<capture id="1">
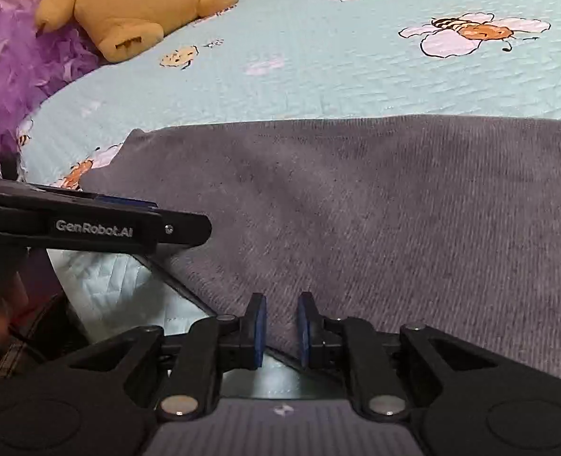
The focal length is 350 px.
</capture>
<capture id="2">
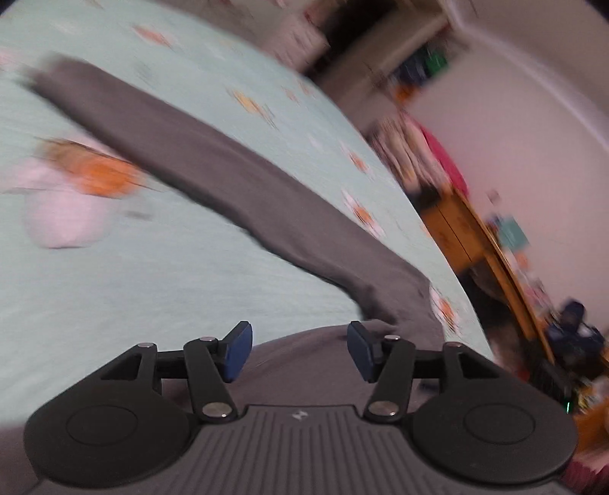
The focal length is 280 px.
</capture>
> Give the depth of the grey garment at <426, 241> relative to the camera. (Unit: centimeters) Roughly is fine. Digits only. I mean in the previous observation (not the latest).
15
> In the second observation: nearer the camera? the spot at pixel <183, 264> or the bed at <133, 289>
bed at <133, 289>
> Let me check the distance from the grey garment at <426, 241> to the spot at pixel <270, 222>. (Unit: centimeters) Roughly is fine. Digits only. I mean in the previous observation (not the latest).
8
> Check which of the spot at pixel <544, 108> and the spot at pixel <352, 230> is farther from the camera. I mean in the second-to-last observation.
spot at pixel <544, 108>
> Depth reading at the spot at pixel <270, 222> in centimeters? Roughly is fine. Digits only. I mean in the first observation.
19
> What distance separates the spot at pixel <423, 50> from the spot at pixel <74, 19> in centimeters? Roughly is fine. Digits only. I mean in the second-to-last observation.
83
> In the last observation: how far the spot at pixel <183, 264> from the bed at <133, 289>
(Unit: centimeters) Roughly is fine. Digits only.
5
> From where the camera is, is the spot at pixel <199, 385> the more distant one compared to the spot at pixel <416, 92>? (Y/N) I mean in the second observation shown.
N
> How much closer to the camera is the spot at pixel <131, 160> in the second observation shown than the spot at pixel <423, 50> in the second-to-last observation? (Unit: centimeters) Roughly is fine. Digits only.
8
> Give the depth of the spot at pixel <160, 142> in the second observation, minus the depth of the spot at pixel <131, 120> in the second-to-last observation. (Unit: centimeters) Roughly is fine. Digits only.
-14
